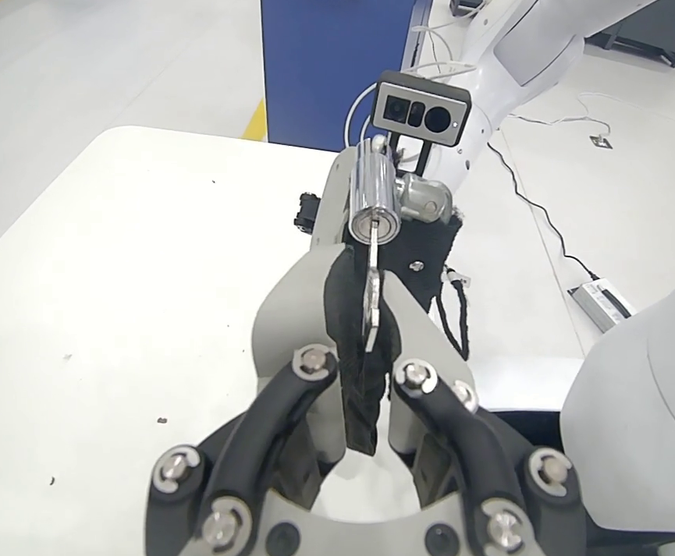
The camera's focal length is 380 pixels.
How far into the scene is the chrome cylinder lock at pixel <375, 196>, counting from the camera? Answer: 146 mm, roughly.
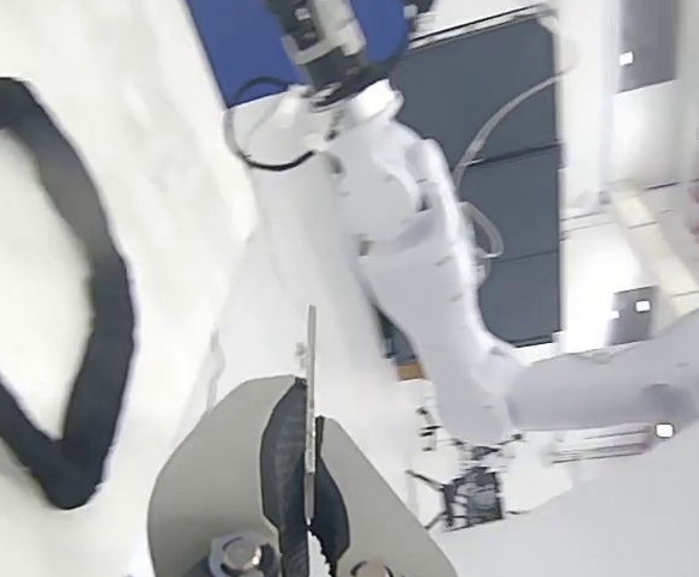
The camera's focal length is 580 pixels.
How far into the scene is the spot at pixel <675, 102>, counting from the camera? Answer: 6857 mm, roughly.
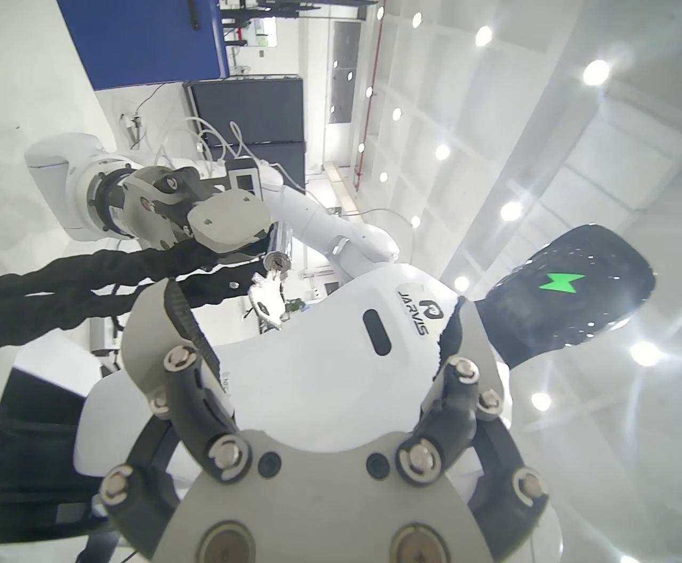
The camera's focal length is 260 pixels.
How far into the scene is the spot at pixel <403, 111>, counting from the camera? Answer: 5644 mm, roughly.
